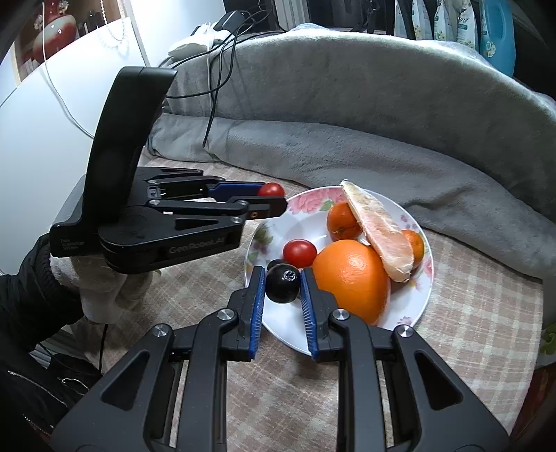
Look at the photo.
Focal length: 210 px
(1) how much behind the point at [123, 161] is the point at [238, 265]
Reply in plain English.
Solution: It's 15.8cm deeper.
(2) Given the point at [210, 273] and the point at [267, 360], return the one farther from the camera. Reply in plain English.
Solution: the point at [210, 273]
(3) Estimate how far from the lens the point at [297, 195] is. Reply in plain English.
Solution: 24.0cm or so.
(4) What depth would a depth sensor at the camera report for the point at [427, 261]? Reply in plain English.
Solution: Roughly 16.3cm.
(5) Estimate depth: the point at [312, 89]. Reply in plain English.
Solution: It's about 23.8cm away.
